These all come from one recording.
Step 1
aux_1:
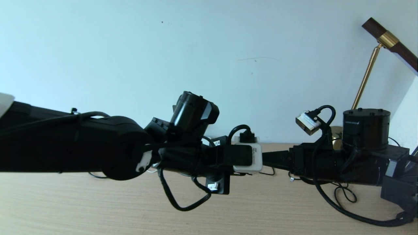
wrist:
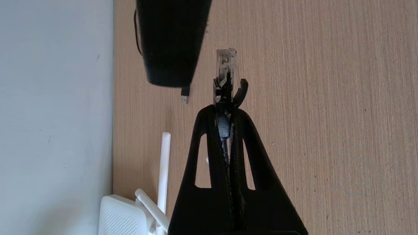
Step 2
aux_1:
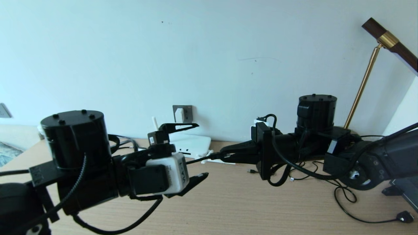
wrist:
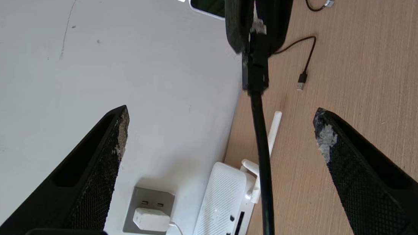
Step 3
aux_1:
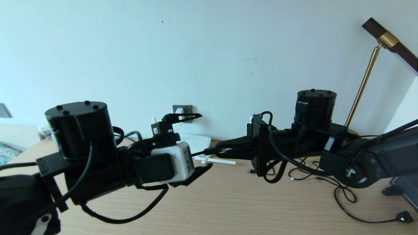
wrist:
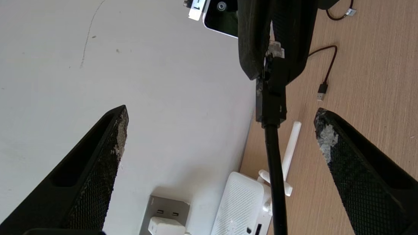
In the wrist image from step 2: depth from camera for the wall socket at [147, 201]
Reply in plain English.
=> Looking through the camera, the wall socket at [147, 201] is about 48.7 cm away.
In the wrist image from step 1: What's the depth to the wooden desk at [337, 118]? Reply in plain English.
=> By my estimate, the wooden desk at [337, 118] is 28.0 cm from the camera.
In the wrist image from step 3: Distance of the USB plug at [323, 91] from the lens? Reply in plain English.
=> The camera is separated from the USB plug at [323, 91] by 43.8 cm.
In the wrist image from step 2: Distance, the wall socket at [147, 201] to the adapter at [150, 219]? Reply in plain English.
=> The actual distance between the wall socket at [147, 201] and the adapter at [150, 219] is close to 4.3 cm.
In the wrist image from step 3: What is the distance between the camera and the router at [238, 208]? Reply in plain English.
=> The scene depth at the router at [238, 208] is 48.3 cm.
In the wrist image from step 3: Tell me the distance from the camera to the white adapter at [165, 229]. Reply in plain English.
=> Looking through the camera, the white adapter at [165, 229] is about 45.0 cm away.
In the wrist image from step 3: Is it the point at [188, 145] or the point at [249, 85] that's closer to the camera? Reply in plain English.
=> Of the point at [188, 145] and the point at [249, 85], nearest the camera position is the point at [188, 145].
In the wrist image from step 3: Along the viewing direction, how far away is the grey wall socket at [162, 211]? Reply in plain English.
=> The grey wall socket at [162, 211] has a depth from the camera of 48.2 cm.
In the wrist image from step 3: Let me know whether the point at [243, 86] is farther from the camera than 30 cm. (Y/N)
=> Y
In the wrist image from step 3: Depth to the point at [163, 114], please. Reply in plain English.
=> From where the picture was taken, the point at [163, 114] is about 51.0 cm away.
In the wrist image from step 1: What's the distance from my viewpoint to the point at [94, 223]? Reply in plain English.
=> Relative to the camera, the point at [94, 223] sits at a depth of 44.9 cm.
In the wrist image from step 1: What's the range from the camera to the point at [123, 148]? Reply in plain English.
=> The scene depth at the point at [123, 148] is 47.5 cm.
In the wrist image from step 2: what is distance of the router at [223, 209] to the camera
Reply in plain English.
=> Along the camera's viewing axis, the router at [223, 209] is 47.9 cm out.
